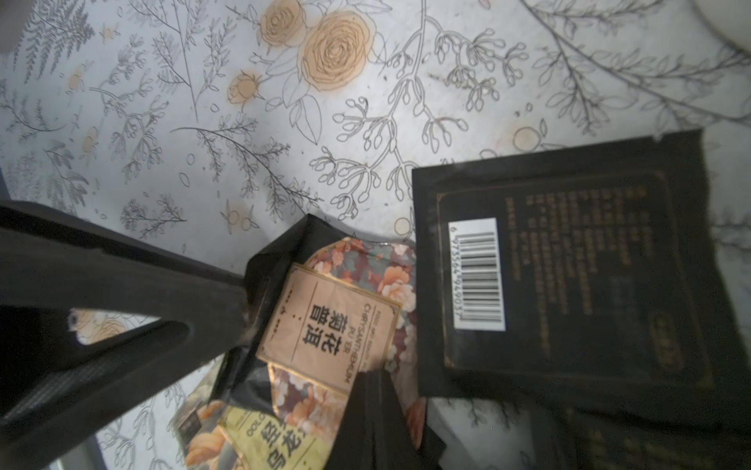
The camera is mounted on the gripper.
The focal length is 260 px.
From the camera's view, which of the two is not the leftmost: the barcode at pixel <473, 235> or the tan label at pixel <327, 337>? the barcode
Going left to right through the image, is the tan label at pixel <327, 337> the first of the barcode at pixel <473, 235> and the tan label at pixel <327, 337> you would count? yes
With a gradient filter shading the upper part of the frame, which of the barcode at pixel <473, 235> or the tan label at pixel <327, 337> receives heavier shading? the barcode
